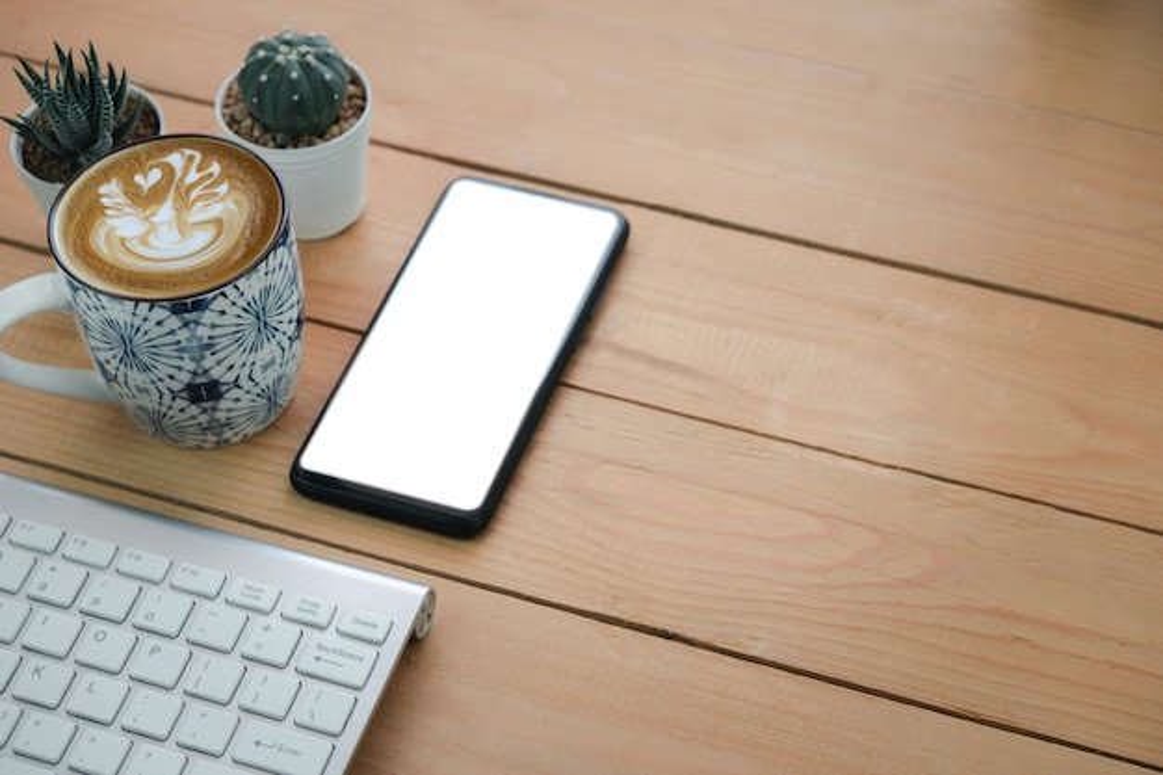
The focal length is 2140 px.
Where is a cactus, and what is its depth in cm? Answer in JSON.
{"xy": [294, 84], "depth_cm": 85.1}
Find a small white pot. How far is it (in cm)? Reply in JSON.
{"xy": [318, 170], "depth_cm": 87.3}
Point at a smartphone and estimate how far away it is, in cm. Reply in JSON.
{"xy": [463, 357], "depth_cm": 84.5}
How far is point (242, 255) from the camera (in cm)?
77.2
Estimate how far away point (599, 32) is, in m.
0.993
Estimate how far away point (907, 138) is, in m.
0.949
